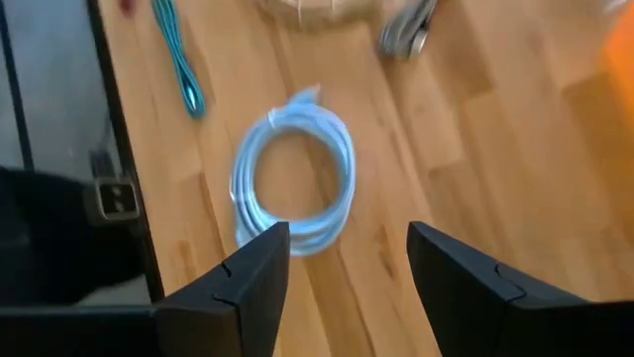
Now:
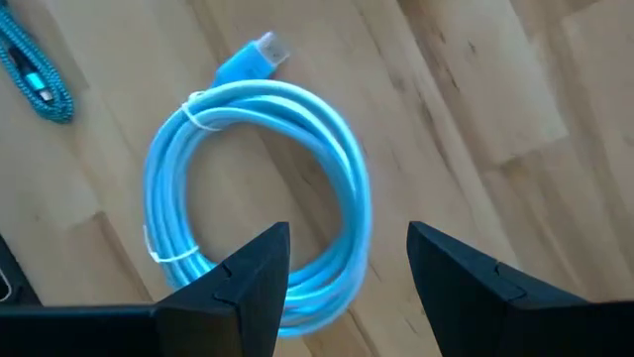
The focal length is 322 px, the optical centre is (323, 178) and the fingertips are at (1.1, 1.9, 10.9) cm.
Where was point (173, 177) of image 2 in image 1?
[253, 155]
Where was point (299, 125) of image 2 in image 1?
[327, 135]
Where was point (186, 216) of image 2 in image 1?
[254, 179]
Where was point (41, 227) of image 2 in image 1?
[163, 178]
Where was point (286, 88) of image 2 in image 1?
[323, 114]
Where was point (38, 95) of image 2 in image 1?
[190, 101]
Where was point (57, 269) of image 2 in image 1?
[165, 204]
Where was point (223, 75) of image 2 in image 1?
[291, 103]
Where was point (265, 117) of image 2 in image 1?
[310, 128]
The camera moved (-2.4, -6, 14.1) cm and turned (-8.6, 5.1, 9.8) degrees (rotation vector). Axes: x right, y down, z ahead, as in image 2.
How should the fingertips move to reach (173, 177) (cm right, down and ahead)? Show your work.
Same point in image 1: (253, 155)
Lens distortion: small
Without the rotation = (253, 155) rotated by (8.6, -5.1, -9.8) degrees = (213, 120)
Shift in y = 120 − 177 = -57 px
Pixels from centre = 120 − 178 = -58 px
Depth = (focal length × move down − pixels from centre × move ahead) / shift = (322 × (-6) − (-58) × 14.1) / (-57) = (-1932 − (-817.8)) / (-57) = -1114.2 / (-57) = 19.5 cm
Right of the camera = (x − centre x) × depth / focal length = (173 − 323) × 19.5 / 322 = -9.1 cm
Down from the camera = (y − centre y) × depth / focal length = (177 − 178) × 19.5 / 322 = -0.1 cm
Offset = (right, down, depth) − fingertips = (-9.1, -0.1, 19.5) − (1.1, 1.9, 10.9) = (-10.2, -2.0, 8.6) cm
Would the fingertips close on that exact spot? no
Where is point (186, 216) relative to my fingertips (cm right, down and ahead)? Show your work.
Same point in image 1: (254, 179)
Lens distortion: small
Without the rotation = (254, 179) rotated by (8.6, -5.1, -9.8) degrees = (220, 145)
Shift in y = 145 − 216 = -71 px
Pixels from centre = 145 − 178 = -33 px
Depth = (focal length × move down − pixels from centre × move ahead) / shift = (322 × (-6) − (-33) × 14.1) / (-71) = (-1932 − (-465.3)) / (-71) = -1466.7 / (-71) = 20.7 cm
Right of the camera = (x − centre x) × depth / focal length = (186 − 323) × 20.7 / 322 = -8.8 cm
Down from the camera = (y − centre y) × depth / focal length = (216 − 178) × 20.7 / 322 = 2.4 cm
Offset = (right, down, depth) − fingertips = (-8.8, 2.4, 20.7) − (1.1, 1.9, 10.9) = (-9.9, 0.5, 9.8) cm
Would the fingertips close on that exact spot? no
